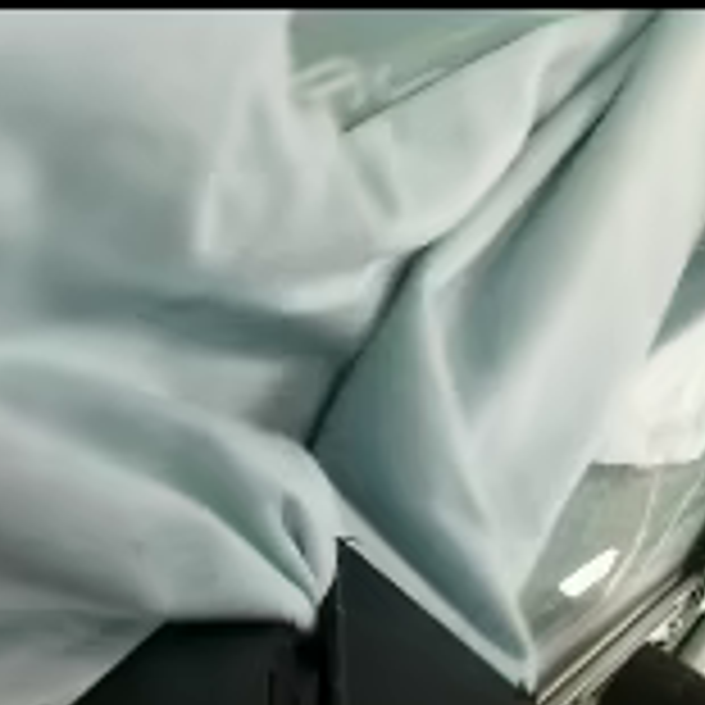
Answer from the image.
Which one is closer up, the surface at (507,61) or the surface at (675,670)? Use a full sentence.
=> Of the surface at (507,61) and the surface at (675,670), nearest the camera position is the surface at (507,61).
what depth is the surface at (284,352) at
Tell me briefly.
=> The surface at (284,352) sits 22.3cm from the camera.
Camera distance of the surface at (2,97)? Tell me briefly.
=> The surface at (2,97) lies at roughly 14.6cm from the camera.
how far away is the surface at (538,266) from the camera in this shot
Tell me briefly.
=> The scene depth at the surface at (538,266) is 26.7cm.
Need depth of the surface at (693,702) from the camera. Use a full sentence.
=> The estimated depth of the surface at (693,702) from the camera is 59.9cm.
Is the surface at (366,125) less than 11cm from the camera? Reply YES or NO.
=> NO
